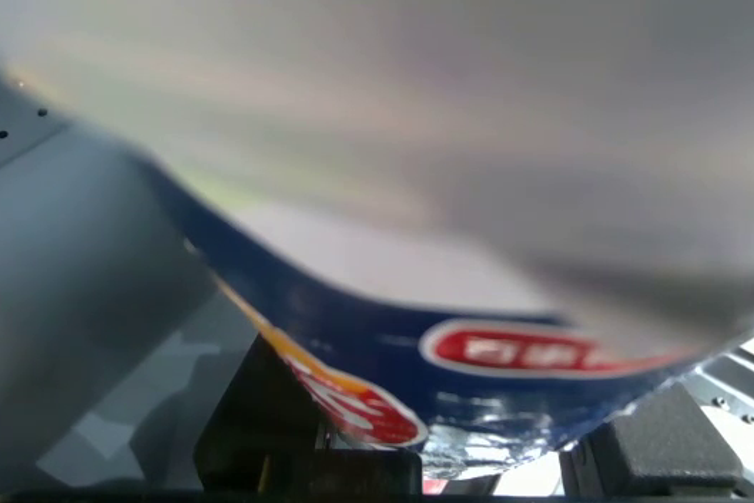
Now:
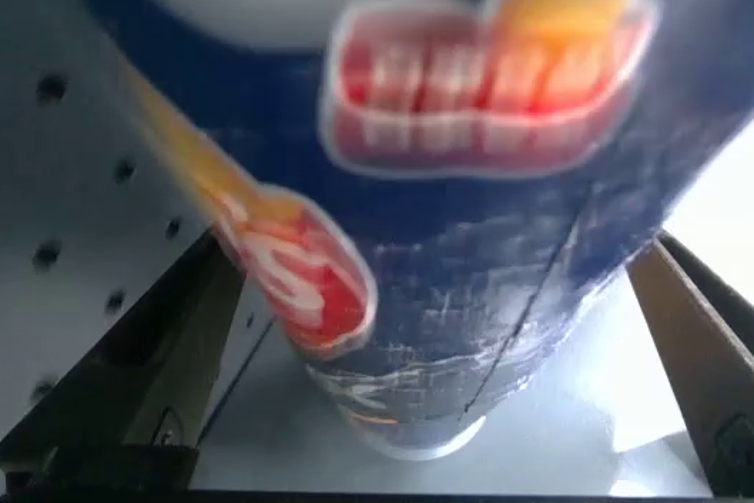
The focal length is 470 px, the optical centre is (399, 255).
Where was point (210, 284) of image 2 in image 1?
on the gripper
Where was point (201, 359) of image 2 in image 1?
on the gripper
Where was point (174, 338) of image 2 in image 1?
on the gripper
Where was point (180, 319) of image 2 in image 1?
on the gripper
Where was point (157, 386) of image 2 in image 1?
on the gripper
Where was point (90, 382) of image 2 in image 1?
on the gripper
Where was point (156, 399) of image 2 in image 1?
on the gripper
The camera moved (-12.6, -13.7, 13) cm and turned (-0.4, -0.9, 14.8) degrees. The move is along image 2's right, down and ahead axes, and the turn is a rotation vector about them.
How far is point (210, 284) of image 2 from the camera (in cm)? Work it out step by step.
Match in image 1: it moves with the camera, so can't triangulate
Depth ≈ 9.4 cm
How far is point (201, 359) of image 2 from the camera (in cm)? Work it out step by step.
Match in image 1: it moves with the camera, so can't triangulate
Depth ≈ 9.2 cm
